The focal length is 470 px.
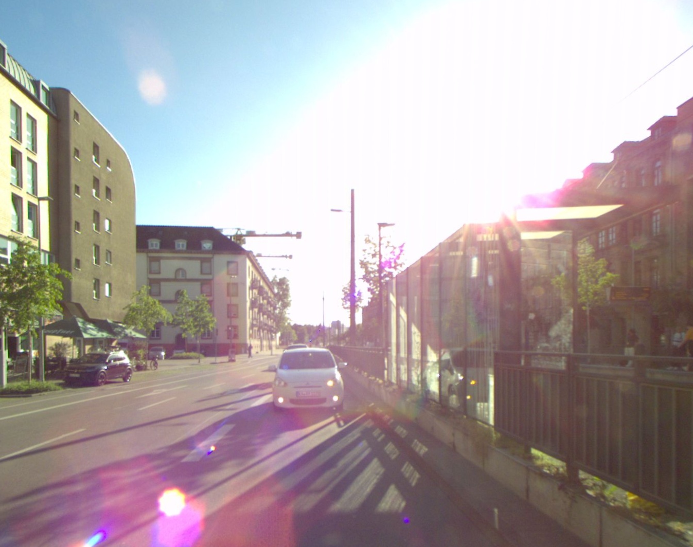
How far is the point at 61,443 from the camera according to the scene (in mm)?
7859

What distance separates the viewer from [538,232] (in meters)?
6.61

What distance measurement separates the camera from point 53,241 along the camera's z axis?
1228 inches

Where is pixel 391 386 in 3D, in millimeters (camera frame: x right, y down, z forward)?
(1089, 2872, 11693)

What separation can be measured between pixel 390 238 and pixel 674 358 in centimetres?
1160

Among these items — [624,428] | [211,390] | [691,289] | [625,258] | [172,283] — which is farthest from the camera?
[172,283]

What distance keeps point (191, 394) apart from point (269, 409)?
5.72m

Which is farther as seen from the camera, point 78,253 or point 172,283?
point 172,283

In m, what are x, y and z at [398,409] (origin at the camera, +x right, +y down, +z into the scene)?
(1.01, 2.72, 9.20)

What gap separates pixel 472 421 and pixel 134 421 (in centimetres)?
824

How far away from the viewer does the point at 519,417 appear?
4442 mm

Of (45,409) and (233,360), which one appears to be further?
(233,360)

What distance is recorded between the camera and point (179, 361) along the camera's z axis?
43282 mm

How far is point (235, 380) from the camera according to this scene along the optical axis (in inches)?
879

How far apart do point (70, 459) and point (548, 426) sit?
685 cm

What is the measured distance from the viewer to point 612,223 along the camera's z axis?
6.31m

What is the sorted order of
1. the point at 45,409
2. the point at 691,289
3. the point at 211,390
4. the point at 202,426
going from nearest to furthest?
the point at 202,426 < the point at 45,409 < the point at 211,390 < the point at 691,289

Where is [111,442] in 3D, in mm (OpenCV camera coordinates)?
(-4333, 3077, 7854)

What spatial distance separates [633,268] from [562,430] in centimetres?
4344

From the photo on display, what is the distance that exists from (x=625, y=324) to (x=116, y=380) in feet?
133

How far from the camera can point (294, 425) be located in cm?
945

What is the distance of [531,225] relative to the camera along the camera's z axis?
6403 millimetres

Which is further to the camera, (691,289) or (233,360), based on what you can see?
(233,360)
